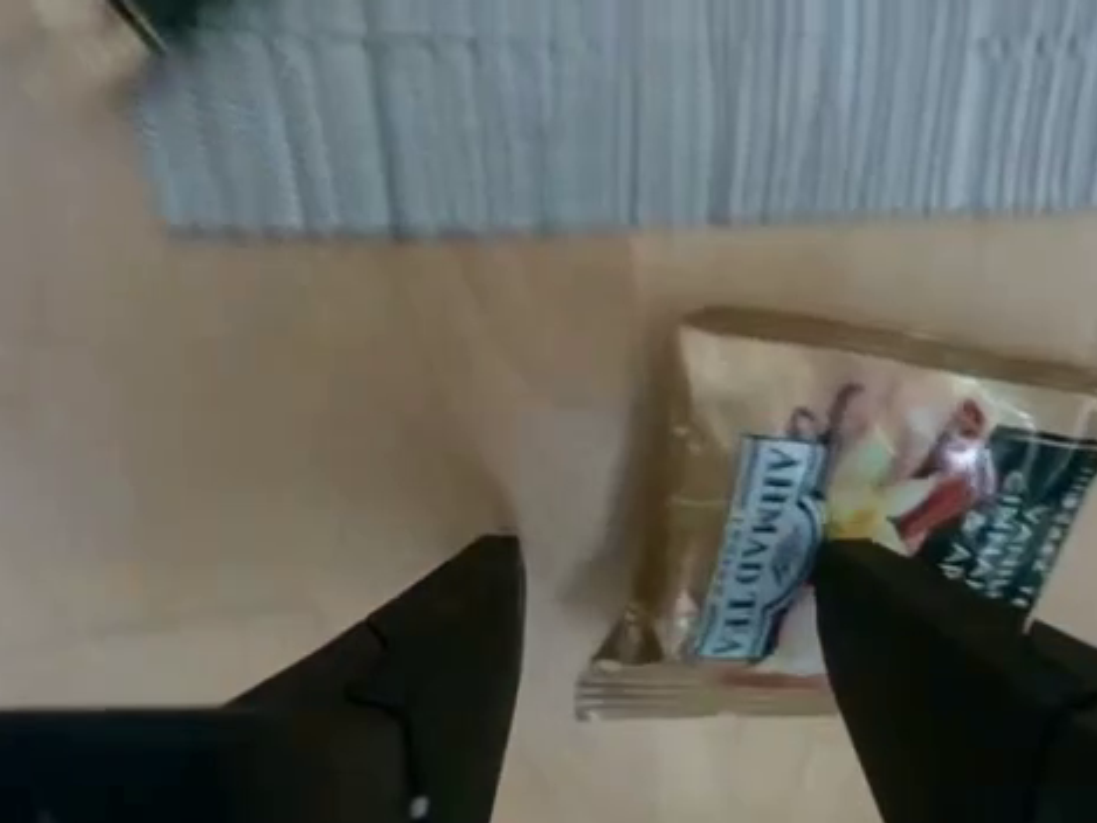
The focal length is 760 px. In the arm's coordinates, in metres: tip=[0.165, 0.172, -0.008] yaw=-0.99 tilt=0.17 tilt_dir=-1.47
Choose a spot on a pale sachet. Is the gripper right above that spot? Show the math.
Pale sachet: at (873, 529)
Where the gripper would land: (666, 553)
Offset right in the image ≈ 0.022 m
Offset up in the image ≈ 0.010 m
Image right, in the arm's axes = (cos(yaw), sin(yaw)) = (cos(-0.99), sin(-0.99)) = (0.549, -0.836)
Image up, in the arm's axes = (-sin(yaw), cos(yaw)) = (0.836, 0.549)
Move = offset right × image right + offset up × image up = 0.022 × (0.549, -0.836) + 0.010 × (0.836, 0.549) = (0.020, -0.013) m
New position = tip + move = (0.165, 0.172) + (0.020, -0.013) = (0.185, 0.159) m
Distance to move = √(0.020² + (-0.013)²) = 0.024 m
Lined up (within 0.02 m)? 0.024 ≥ 0.02, so no
